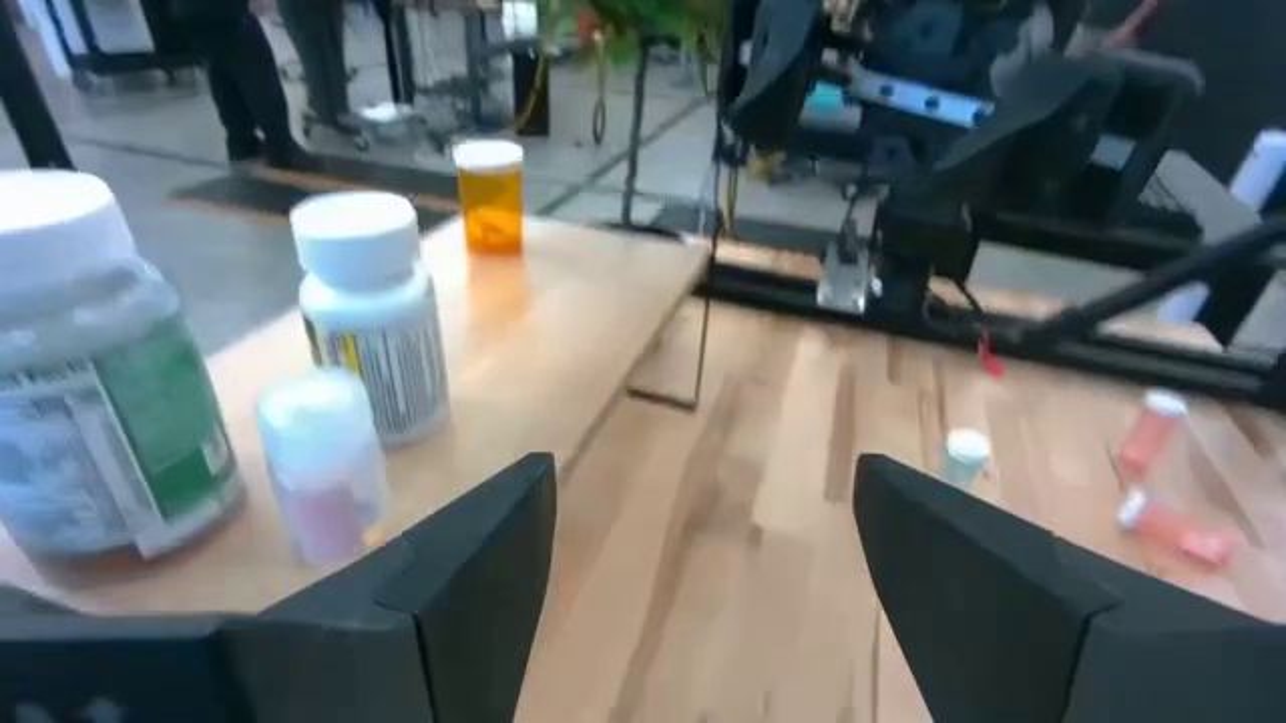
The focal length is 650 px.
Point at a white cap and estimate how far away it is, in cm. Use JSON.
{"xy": [354, 227], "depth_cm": 23.2}
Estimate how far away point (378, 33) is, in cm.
435.0
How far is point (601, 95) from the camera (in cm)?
474.6
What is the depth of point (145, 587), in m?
0.203
